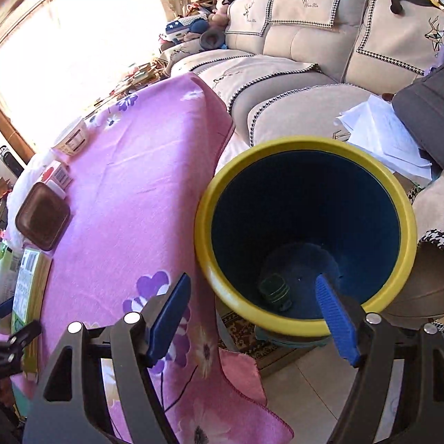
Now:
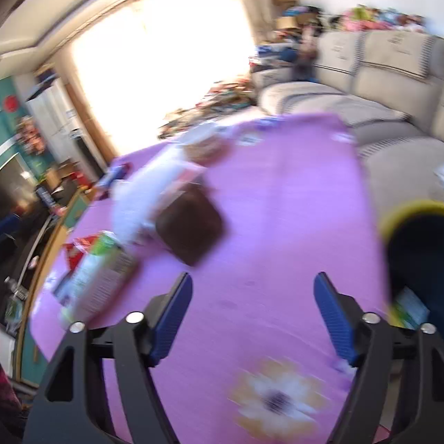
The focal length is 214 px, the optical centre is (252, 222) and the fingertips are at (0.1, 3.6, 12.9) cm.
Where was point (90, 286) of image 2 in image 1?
out of view
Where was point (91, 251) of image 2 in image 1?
out of view
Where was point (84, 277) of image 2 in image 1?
out of view
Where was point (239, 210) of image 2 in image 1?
[84, 193]
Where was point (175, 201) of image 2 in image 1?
[28, 200]
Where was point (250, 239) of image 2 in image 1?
[82, 217]
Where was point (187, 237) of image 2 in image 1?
[45, 228]
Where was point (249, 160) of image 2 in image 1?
[104, 143]
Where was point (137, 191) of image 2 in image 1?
[14, 198]
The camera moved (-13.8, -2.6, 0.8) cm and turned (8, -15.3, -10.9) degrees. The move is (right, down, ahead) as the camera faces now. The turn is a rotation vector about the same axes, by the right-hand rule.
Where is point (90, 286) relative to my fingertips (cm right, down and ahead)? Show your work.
Match in image 1: out of view, so can't triangulate
Estimated depth ~ 18.8 cm
Right of the camera ~ -19.0 cm
Down from the camera ~ 7.6 cm
From the fingertips = (right, down, depth) - fingertips = (-19.0, 7.6, 18.8) - (0.1, 3.6, 12.9) = (-19.1, 4.0, 5.9) cm
Is that point where the fingertips would close? no
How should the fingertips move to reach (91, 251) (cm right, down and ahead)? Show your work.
Match in image 1: out of view, so can't triangulate
Estimated depth ~ 21.2 cm
Right of the camera ~ -20.5 cm
Down from the camera ~ 3.7 cm
From the fingertips = (right, down, depth) - fingertips = (-20.5, 3.7, 21.2) - (0.1, 3.6, 12.9) = (-20.6, 0.1, 8.3) cm
Is that point where the fingertips would close? no
